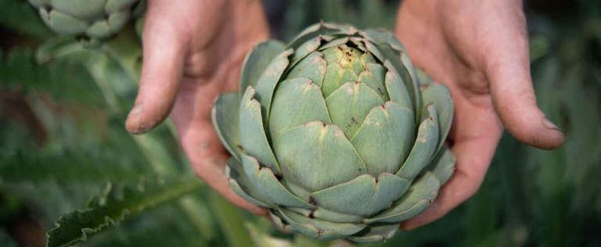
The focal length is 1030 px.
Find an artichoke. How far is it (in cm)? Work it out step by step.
Position in the image: (336, 133)
Opposite edges: (219, 98), (451, 170)
Size in the image = sqrt((451 - 219)^2 + (170 - 98)^2) = 243 px
Real size: about 11.5 cm
Distance from the camera = focal length * real size / size in the image = 1030 * 11.5 / 243 = 48.7 cm
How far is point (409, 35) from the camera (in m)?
0.639
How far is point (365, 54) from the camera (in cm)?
50.0
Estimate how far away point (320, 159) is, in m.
0.470
